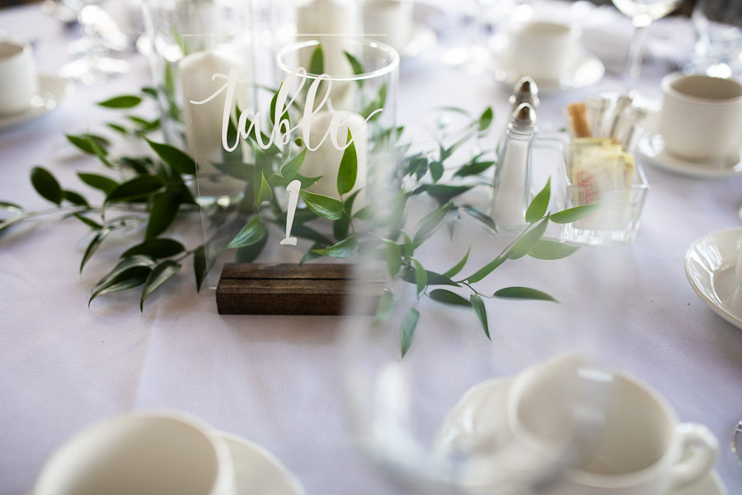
Figure out the length of the white pillar candle at [209, 114].
(a) 6.7 centimeters
(b) 36.4 centimeters
(c) 20.7 centimeters
(d) 11.7 centimeters
Answer: d
Judging by the image, how wide do you think the white coffee cup at [542, 49] is?
(a) 7.8 centimeters
(b) 16.5 centimeters
Answer: a
What distance is there between the acrylic table number sign at [298, 178] and the white plate at [565, 82]?
(a) 75.4 centimeters
(b) 46.8 centimeters
Answer: b
How long is the white plate at [565, 82] physically?
(a) 6.2 centimeters
(b) 12.5 centimeters
Answer: b
